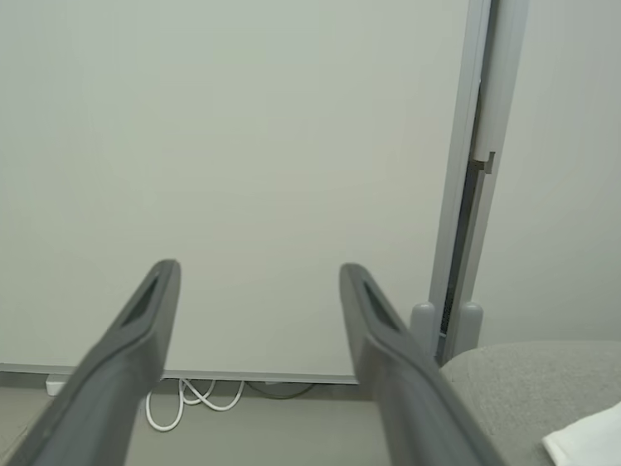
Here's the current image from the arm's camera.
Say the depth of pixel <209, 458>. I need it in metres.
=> 0.676
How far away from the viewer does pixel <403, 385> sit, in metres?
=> 0.074
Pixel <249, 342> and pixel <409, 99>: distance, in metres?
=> 0.495
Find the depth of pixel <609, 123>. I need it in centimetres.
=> 63.9
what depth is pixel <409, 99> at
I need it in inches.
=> 24.4
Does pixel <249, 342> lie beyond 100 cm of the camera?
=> no
